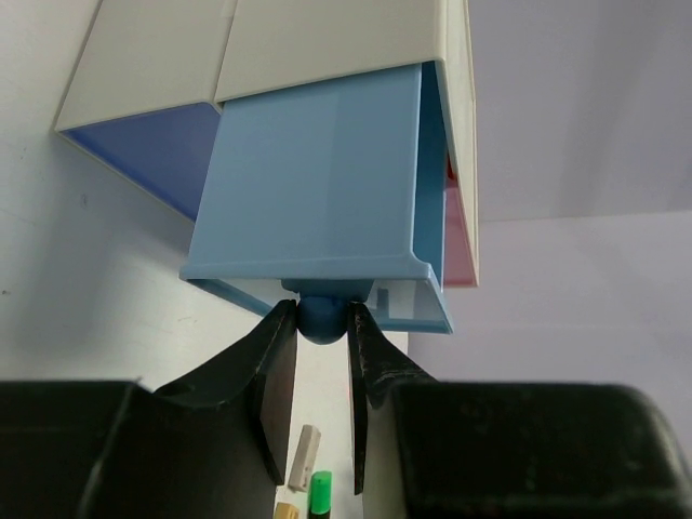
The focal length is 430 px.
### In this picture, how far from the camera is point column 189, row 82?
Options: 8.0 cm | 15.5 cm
15.5 cm

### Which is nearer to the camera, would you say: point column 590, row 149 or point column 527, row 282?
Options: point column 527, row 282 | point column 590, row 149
point column 590, row 149

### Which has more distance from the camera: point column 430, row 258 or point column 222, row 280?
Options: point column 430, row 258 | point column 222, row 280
point column 430, row 258

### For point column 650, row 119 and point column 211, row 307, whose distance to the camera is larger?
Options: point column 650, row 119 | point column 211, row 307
point column 650, row 119

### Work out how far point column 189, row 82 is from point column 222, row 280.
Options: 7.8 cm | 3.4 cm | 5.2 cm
7.8 cm

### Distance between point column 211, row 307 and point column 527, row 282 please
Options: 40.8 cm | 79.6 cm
79.6 cm

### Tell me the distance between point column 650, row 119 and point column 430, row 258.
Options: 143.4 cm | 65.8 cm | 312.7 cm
65.8 cm

